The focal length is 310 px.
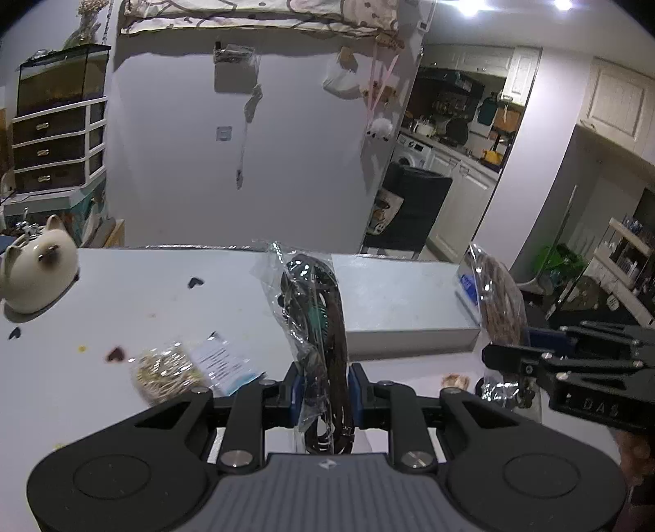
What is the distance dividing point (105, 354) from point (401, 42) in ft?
4.081

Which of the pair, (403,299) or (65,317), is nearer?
(65,317)

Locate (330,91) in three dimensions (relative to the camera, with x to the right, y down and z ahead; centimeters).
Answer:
(1.6, -74.4, 92.9)

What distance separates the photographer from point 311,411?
125mm

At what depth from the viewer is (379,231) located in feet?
4.728

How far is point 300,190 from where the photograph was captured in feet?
3.849

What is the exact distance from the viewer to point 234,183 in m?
1.088

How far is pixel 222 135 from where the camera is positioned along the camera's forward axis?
95.6 centimetres

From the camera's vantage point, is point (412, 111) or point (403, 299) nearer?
point (403, 299)

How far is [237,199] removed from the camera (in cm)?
112.9

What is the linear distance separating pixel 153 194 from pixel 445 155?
7.368 ft

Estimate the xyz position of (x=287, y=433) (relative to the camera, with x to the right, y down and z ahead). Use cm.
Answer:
(-4.6, 16.1, 33.0)

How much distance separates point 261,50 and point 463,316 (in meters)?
1.033

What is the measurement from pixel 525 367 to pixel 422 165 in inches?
110.54

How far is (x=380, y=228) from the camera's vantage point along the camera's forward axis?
1.434 metres

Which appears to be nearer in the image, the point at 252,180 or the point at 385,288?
the point at 385,288

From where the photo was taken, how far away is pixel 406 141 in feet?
9.038

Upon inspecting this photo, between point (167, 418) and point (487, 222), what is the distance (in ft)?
7.307

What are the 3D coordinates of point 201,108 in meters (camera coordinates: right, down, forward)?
(-0.441, -0.663, 0.865)

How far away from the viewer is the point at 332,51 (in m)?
0.822

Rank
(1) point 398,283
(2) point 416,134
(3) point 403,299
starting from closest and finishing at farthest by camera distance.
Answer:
(3) point 403,299, (1) point 398,283, (2) point 416,134

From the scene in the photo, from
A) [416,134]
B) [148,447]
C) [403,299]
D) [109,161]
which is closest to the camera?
[148,447]

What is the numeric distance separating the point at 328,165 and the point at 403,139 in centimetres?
214.7
